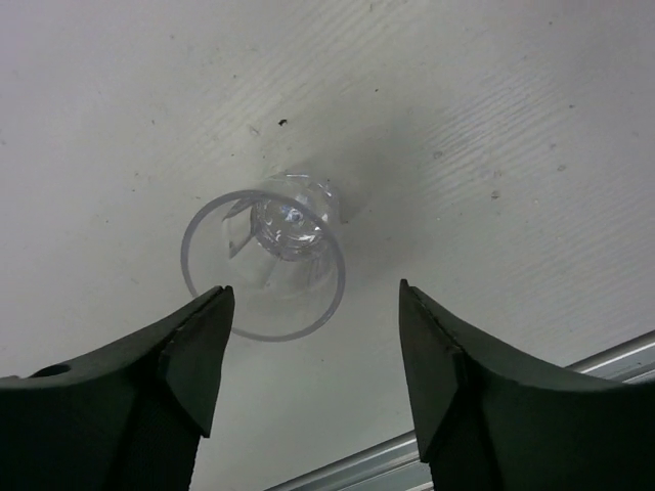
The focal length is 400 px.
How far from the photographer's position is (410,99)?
7.33 inches

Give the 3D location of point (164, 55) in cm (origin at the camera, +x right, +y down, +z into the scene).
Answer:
(-8.3, -9.4, 19.3)

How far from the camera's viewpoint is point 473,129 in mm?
188

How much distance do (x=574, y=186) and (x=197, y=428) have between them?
192 mm

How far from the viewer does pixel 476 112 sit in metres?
0.185

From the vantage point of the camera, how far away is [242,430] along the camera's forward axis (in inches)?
11.05

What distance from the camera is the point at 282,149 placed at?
203 millimetres

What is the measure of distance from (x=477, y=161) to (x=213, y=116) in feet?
0.436

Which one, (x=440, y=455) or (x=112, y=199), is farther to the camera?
(x=112, y=199)

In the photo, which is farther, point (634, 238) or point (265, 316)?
point (265, 316)

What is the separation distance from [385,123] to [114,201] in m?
0.157

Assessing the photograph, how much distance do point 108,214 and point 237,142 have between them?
0.092m

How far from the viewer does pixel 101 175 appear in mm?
221

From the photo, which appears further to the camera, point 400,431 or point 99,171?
point 400,431

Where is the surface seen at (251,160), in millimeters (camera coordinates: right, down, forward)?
(-43, -46, 207)

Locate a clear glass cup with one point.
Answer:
(267,261)

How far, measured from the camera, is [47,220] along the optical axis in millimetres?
236

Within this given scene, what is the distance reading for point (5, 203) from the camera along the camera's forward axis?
235 millimetres
